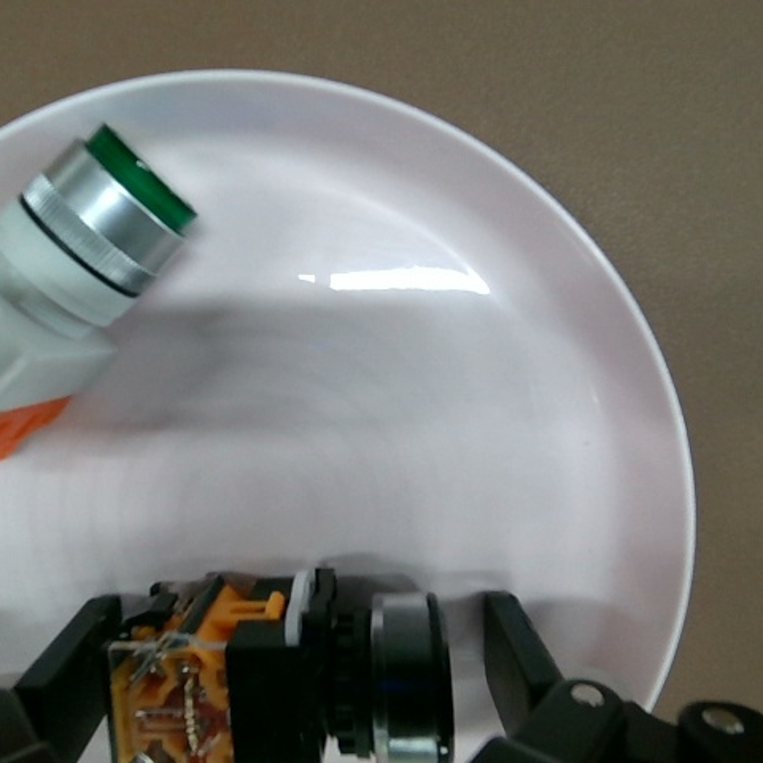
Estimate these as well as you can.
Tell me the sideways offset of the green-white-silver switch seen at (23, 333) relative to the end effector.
Looks like 0.045 m left.
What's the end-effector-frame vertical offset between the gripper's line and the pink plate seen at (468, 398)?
0.060 m up in the wrist view.
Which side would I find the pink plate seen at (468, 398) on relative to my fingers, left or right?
My answer: right.
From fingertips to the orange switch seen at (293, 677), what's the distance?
I estimate 0.047 m.
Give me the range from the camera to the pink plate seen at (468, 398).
The camera is 0.135 m from the pink plate seen at (468, 398).
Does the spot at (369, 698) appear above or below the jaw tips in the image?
In the image, the spot at (369, 698) is below the jaw tips.
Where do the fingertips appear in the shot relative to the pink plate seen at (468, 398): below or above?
In the shot, the fingertips are below the pink plate seen at (468, 398).
